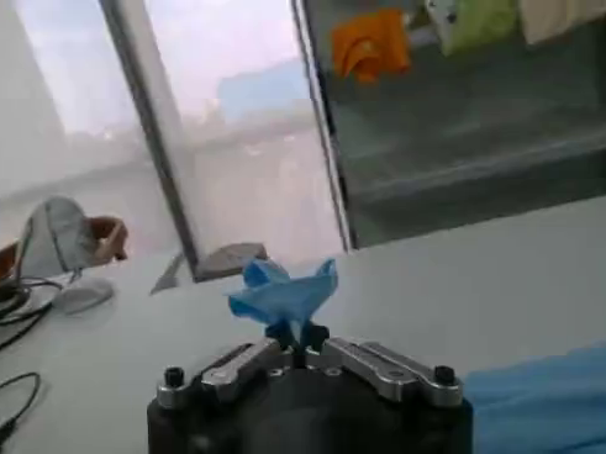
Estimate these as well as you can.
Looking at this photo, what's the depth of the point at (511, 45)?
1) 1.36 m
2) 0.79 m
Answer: 1) 1.36 m
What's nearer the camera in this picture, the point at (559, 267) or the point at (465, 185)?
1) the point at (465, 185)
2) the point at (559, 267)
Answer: 2) the point at (559, 267)
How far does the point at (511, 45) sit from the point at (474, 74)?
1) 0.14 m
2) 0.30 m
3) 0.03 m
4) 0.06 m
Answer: 1) 0.14 m
